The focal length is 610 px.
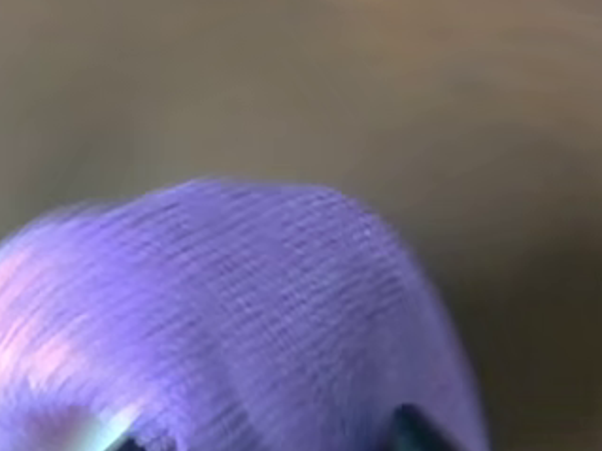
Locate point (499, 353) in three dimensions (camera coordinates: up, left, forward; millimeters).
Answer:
(-45, -70, 219)

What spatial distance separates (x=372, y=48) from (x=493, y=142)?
6.4 centimetres

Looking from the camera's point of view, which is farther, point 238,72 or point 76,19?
point 76,19

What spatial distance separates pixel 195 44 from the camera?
0.907 feet

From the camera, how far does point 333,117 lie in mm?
253

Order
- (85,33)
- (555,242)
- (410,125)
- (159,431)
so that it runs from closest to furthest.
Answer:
(159,431), (555,242), (410,125), (85,33)

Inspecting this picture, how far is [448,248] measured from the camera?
0.231m

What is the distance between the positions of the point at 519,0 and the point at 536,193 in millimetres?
81

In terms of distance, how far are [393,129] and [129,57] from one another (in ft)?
0.421

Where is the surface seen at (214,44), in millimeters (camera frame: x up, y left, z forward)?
(81, 39, 274)

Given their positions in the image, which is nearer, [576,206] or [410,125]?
[576,206]

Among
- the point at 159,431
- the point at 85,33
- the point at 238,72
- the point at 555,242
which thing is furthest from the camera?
the point at 85,33

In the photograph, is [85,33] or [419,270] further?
[85,33]

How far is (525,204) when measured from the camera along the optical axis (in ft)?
0.752

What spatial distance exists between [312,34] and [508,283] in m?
0.131

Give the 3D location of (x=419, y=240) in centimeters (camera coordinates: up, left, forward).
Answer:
(-0.6, -4.5, 23.4)

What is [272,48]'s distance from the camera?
10.53 inches

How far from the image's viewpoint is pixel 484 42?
0.814 ft

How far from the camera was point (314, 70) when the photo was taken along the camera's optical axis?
26.1cm

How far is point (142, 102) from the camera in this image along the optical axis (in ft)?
0.901

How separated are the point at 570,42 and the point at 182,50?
163 millimetres

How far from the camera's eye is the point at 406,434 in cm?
8.3

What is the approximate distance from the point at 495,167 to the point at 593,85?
0.157ft
